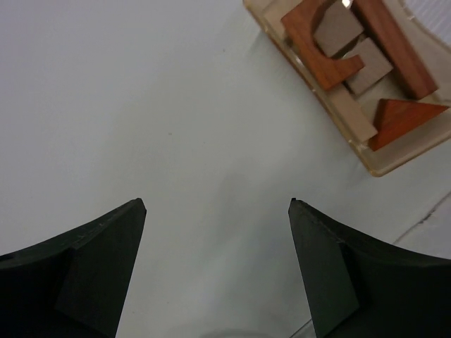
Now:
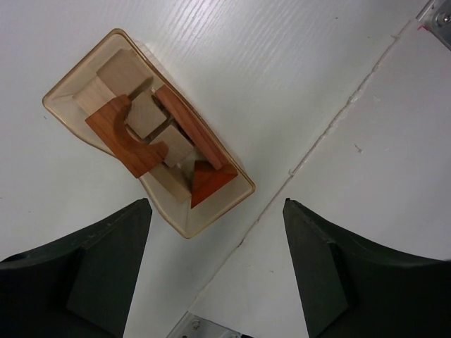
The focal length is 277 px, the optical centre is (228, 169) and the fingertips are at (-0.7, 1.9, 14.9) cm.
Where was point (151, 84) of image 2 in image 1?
out of view
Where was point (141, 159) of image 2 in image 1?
[337, 66]
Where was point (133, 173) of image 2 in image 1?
[322, 85]
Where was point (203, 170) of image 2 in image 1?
[398, 100]
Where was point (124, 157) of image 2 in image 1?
[317, 63]
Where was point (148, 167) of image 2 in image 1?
[342, 77]
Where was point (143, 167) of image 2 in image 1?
[336, 77]
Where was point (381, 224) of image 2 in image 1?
out of view
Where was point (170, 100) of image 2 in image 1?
[372, 5]
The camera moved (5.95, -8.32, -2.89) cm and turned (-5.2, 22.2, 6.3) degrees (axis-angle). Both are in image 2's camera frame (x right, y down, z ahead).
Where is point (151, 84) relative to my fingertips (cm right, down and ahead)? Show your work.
In image 1: out of view, so can't triangulate
Depth by eye: about 23.8 cm
Right of the camera = (x - centre x) * depth / focal length = (151 - 228) * 23.8 / 277 = -6.6 cm
Down from the camera = (y - centre y) * depth / focal length = (84 - 169) * 23.8 / 277 = -7.3 cm
From the fingertips = (right, down, depth) - fingertips = (-6.6, -7.3, 23.8) - (-0.7, 1.9, 14.9) = (-5.9, -9.2, 8.9) cm
Between the fingers? no
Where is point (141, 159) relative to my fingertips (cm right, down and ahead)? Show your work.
In image 1: (337, 66)
Lens distortion: small
Without the rotation = (337, 66) rotated by (5.2, -22.2, -6.3) degrees = (214, 38)
Disparity in y = 38 - 159 = -121 px
Pixels from centre = 38 - 169 = -131 px
Depth = (focal length * move down - pixels from centre * move ahead) / disparity = (277 * (-8.32) - (-131) * (-2.89)) / (-121) = (-2304.64 - 378.59) / (-121) = -2683.23 / (-121) = 22.2 cm
Right of the camera = (x - centre x) * depth / focal length = (141 - 228) * 22.2 / 277 = -7.0 cm
Down from the camera = (y - centre y) * depth / focal length = (159 - 169) * 22.2 / 277 = -0.8 cm
From the fingertips = (right, down, depth) - fingertips = (-7.0, -0.8, 22.2) - (-0.7, 1.9, 14.9) = (-6.3, -2.7, 7.3) cm
Between the fingers? no
